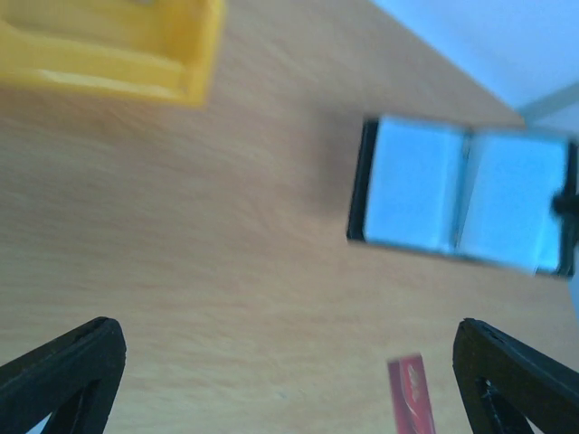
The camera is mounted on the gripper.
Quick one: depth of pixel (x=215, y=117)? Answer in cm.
About 28.5 centimetres from the camera.
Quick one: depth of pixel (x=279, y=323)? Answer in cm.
About 26.5 centimetres from the camera.
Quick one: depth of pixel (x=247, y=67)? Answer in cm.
About 32.1 centimetres from the camera.
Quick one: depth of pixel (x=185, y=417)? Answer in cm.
About 20.9 centimetres from the camera.
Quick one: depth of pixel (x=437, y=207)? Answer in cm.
About 25.3 centimetres from the camera.
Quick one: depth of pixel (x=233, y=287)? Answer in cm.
About 25.2 centimetres from the camera.
